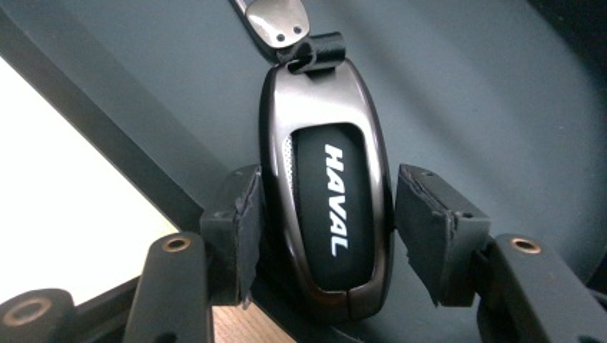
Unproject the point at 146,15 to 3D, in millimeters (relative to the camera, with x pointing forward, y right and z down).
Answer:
(118, -60, -60)

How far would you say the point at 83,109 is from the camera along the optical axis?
114mm

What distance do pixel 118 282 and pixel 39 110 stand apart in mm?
70

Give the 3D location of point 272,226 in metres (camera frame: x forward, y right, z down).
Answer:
(0.090, -0.009, 0.016)

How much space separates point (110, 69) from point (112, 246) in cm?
6.6

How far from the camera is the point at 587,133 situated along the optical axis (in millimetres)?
123

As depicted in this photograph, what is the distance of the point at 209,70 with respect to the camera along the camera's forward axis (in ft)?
0.390

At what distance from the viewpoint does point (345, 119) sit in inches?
3.43

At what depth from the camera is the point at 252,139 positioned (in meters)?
0.114

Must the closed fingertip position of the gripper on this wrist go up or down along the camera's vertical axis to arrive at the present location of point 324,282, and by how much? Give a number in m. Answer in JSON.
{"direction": "down", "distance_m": 0.024}

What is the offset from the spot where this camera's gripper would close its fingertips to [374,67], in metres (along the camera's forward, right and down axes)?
(0.010, 0.019, -0.047)

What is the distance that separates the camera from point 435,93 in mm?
121

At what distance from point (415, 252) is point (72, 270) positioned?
11.9 cm

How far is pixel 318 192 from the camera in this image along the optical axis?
8.7cm

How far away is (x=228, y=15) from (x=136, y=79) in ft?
0.140

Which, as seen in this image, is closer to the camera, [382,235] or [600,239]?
[382,235]

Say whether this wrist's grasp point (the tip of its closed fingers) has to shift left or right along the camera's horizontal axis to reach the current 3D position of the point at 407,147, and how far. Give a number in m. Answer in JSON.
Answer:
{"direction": "right", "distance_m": 0.032}

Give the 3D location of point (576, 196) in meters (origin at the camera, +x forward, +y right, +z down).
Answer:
(0.122, 0.108, 0.010)

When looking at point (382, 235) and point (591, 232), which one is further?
point (591, 232)

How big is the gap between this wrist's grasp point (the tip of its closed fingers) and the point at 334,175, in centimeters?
2.6

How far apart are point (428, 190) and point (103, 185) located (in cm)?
11.1

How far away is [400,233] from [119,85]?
113mm

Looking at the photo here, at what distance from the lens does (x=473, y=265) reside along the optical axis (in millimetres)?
67

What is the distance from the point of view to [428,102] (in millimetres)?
121
